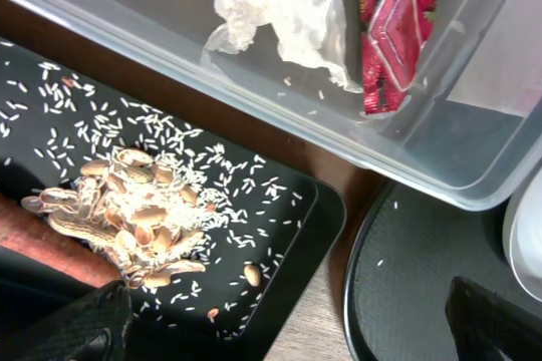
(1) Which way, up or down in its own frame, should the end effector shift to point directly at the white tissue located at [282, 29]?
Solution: It's up.
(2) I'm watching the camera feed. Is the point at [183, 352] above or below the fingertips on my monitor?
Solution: In the image, the point at [183, 352] is below the fingertips.
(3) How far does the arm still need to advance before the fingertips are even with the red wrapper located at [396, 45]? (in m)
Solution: That'd be 0.148 m.
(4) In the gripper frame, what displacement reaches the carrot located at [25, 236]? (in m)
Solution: Measured from the fingertips in the gripper's frame, the carrot located at [25, 236] lies 0.173 m to the left, 0.053 m down and 0.102 m forward.
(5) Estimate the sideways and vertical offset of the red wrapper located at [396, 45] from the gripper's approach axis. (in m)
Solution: It's 0.066 m to the right and 0.059 m up in the gripper's frame.
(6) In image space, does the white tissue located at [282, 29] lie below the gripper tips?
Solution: No.
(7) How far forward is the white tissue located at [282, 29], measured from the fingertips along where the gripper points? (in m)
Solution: That'd be 0.134 m.
